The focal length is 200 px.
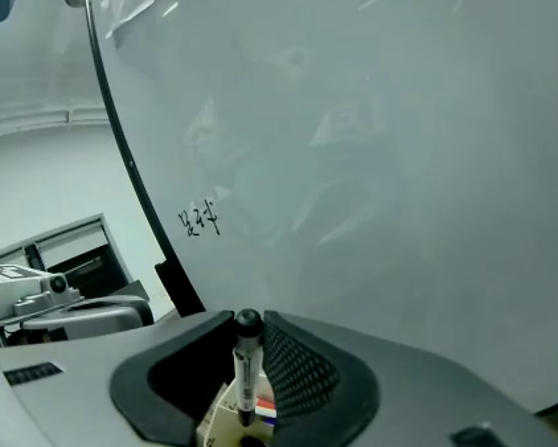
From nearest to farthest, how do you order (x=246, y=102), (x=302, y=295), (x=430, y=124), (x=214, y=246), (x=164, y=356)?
1. (x=164, y=356)
2. (x=430, y=124)
3. (x=246, y=102)
4. (x=302, y=295)
5. (x=214, y=246)

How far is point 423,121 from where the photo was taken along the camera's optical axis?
8.3cm

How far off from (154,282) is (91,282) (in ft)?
2.186

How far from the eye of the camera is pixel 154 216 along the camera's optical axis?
191 millimetres

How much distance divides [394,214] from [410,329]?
84 millimetres

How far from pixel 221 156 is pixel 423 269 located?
0.150 metres

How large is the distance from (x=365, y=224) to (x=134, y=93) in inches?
9.45

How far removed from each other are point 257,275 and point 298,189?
79 mm

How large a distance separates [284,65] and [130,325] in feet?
0.641

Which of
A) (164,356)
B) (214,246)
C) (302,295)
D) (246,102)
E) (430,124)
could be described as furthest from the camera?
(214,246)

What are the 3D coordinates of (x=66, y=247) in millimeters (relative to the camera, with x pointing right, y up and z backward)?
(-2053, -268, -1320)

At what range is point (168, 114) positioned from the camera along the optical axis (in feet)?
0.464

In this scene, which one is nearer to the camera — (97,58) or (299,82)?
(299,82)

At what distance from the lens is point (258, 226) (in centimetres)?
14.3

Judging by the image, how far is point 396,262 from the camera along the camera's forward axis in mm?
112

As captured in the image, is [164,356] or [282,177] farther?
[282,177]

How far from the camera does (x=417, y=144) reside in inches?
3.50

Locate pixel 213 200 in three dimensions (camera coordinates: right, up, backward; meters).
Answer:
(-0.052, 0.018, -0.152)

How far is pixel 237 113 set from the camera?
4.71 inches

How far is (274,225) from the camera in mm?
137

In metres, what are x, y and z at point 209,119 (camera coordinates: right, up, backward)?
(-0.049, 0.076, -0.129)

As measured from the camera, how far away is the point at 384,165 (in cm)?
9.9
